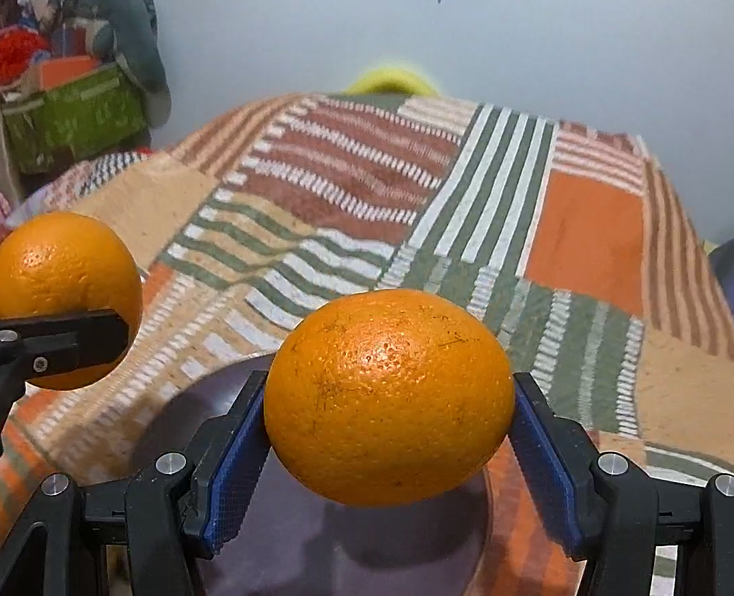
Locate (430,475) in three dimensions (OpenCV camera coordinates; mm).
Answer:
(13, 39, 87)

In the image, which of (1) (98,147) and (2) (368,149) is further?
(1) (98,147)

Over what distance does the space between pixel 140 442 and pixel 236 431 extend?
6.82 inches

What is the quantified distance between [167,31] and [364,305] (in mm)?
1604

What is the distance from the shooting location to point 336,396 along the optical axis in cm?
8.6

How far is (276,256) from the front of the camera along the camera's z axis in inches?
13.91

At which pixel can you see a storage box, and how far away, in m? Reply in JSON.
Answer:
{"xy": [73, 115], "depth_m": 1.048}

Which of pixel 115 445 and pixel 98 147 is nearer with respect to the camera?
pixel 115 445

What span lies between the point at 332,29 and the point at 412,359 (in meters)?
1.26

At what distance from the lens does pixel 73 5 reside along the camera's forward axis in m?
0.95

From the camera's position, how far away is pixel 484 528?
0.573ft

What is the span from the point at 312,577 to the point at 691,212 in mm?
1427

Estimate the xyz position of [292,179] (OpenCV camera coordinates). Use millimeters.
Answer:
(-73, -114, 395)

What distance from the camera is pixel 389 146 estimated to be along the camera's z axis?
440 millimetres

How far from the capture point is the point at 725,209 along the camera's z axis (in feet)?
3.21

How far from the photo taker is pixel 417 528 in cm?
18.5

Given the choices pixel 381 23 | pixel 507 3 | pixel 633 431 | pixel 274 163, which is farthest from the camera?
pixel 381 23

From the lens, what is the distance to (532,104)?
3.381 feet
